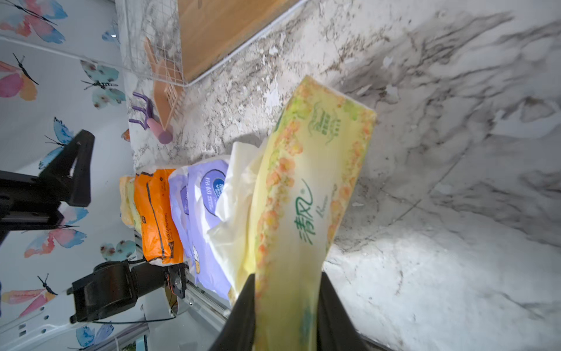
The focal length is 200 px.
Q1. Quick one: depth of point column 275, row 56, in millimetres? Return JSON.
A1. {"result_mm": 210}

Q2. Taking depth into account, what's the distance between point column 231, row 115 and point column 162, row 82, in millimetres? Return JSON.
A2. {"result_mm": 214}

Q3. What depth would a depth sensor at the camera report for point column 231, row 115, in millimetres? Return JSON.
A3. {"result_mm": 268}

Q4. In the actual world, point column 275, row 56 is how far from point column 417, row 118, in millimetres? Return JSON.
A4. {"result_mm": 150}

